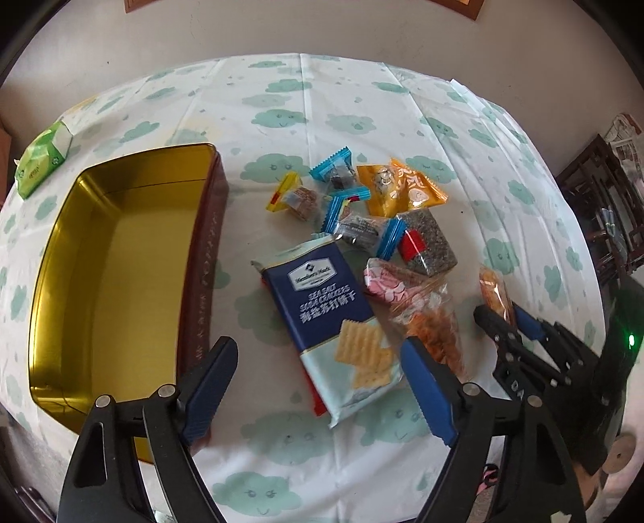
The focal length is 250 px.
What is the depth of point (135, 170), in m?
0.178
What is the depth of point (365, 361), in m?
0.145
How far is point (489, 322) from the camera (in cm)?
16.6
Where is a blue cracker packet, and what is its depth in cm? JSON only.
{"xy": [314, 287], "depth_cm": 15.8}
